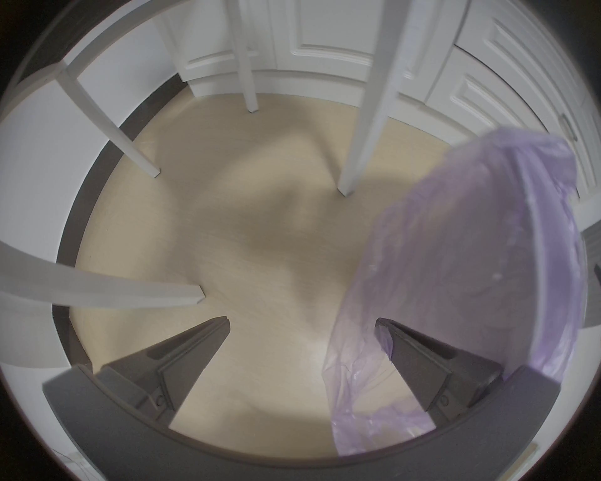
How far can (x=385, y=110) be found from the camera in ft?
0.414

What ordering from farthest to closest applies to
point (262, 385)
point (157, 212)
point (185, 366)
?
point (157, 212), point (262, 385), point (185, 366)

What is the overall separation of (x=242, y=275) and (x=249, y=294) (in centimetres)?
3.3

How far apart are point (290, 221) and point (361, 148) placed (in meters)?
0.160

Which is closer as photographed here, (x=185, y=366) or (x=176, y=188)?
(x=185, y=366)

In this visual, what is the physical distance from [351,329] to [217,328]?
0.713 feet

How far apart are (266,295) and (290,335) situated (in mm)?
74

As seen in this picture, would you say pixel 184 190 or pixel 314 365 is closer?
pixel 314 365

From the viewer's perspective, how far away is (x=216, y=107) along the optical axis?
40.6cm

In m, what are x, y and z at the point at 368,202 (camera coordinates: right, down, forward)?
(0.129, -0.072, 0.286)

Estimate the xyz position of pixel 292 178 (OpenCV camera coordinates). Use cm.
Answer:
(-1.4, -12.2, 30.6)

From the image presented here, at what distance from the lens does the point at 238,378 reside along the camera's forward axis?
21.2 centimetres

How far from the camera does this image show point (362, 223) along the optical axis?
0.904ft

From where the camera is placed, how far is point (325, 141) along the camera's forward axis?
1.091 ft

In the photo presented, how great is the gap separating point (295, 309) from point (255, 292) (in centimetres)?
7.0

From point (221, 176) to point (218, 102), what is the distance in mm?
368

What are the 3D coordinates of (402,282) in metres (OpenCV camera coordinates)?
(0.164, 0.067, 0.228)

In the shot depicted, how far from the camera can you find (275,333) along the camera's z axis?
23.3 cm

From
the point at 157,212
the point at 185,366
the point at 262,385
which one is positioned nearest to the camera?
the point at 185,366

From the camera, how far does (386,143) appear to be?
328mm

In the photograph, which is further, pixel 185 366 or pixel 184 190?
pixel 184 190

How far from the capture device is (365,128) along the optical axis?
0.152 metres

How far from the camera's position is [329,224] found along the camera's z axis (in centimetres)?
27.7
